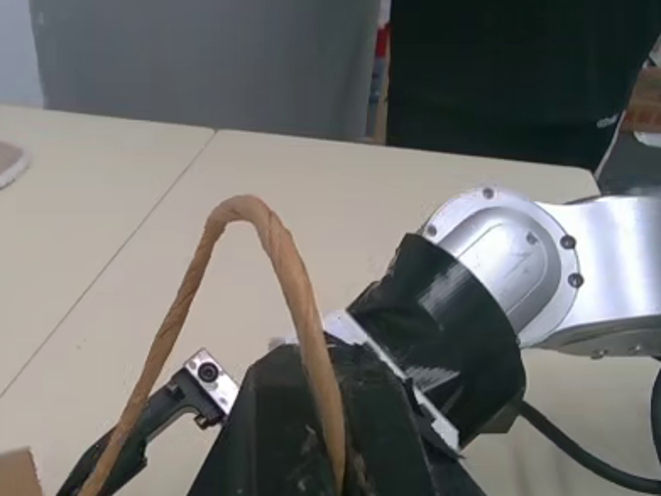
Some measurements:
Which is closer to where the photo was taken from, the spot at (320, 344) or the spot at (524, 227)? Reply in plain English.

When the spot at (320, 344) and the spot at (524, 227) are compared by distance to the camera, the closer is the spot at (320, 344).

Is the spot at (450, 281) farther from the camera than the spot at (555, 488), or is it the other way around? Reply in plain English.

Between the spot at (450, 281) and the spot at (555, 488), the greater distance from the camera belongs to the spot at (555, 488).

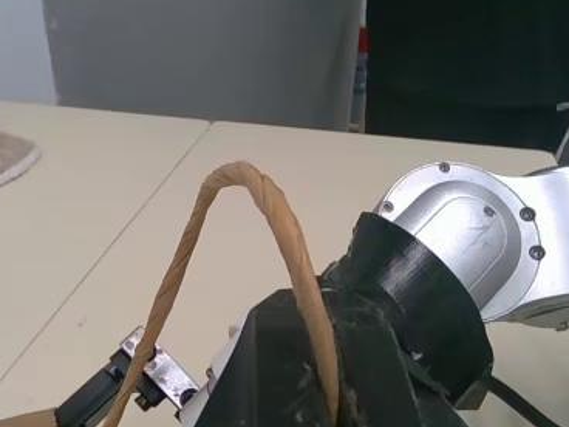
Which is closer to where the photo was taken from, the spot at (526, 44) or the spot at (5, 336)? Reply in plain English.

When the spot at (526, 44) and the spot at (5, 336) are compared by distance to the camera, the closer is the spot at (5, 336).

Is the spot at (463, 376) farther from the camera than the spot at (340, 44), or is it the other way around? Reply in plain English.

Between the spot at (463, 376) and the spot at (340, 44), the greater distance from the camera belongs to the spot at (340, 44).

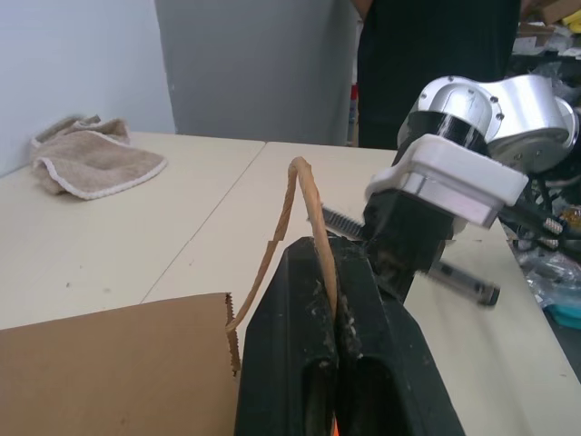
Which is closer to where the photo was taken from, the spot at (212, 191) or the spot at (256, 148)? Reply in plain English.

When the spot at (212, 191) and the spot at (256, 148) are compared by distance to the camera, the closer is the spot at (212, 191).

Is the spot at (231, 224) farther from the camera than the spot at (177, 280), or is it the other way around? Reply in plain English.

Between the spot at (231, 224) and the spot at (177, 280), the greater distance from the camera belongs to the spot at (231, 224).

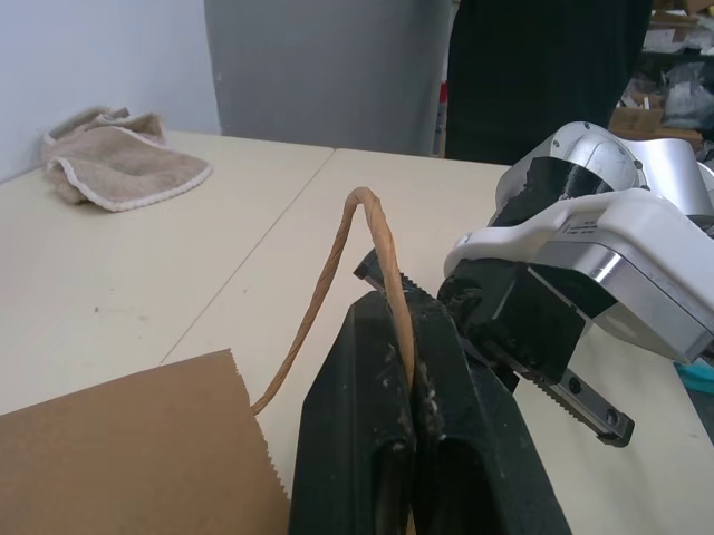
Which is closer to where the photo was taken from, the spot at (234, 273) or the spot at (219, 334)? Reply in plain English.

When the spot at (234, 273) and the spot at (219, 334) are compared by distance to the camera, the closer is the spot at (219, 334).

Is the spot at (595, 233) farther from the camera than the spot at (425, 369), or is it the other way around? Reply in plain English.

Between the spot at (595, 233) and the spot at (425, 369), the greater distance from the camera belongs to the spot at (595, 233).

